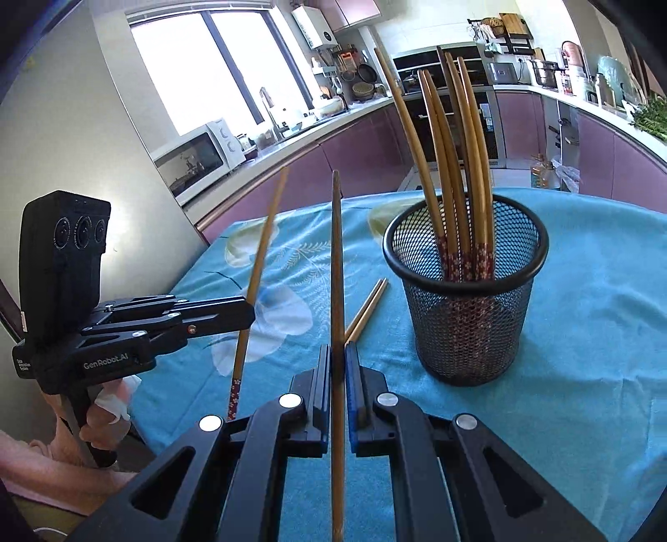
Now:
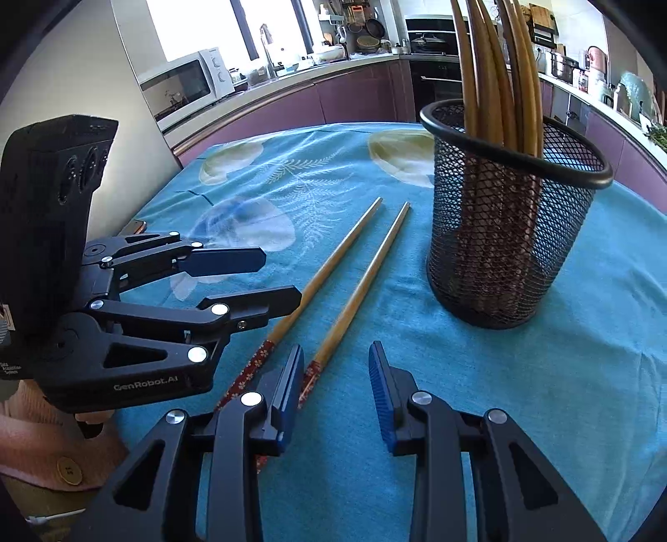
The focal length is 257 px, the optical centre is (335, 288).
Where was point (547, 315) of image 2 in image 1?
[520, 366]
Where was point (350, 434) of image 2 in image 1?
[357, 472]
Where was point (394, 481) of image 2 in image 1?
[389, 504]
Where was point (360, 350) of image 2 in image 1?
hidden
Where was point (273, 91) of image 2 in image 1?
[283, 158]
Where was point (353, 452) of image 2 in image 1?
[359, 484]
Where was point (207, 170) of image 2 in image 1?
[232, 251]
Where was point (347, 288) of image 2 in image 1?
hidden
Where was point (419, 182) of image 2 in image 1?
hidden
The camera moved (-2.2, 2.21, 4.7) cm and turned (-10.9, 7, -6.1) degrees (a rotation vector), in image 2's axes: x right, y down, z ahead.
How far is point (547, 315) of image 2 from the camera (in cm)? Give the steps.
In image 1: (520, 366)
Lens distortion: too large to triangulate
Depth ≈ 11.5 cm
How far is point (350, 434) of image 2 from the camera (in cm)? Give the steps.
In image 1: (357, 472)
Lens distortion: too large to triangulate
Depth ≈ 10.7 cm
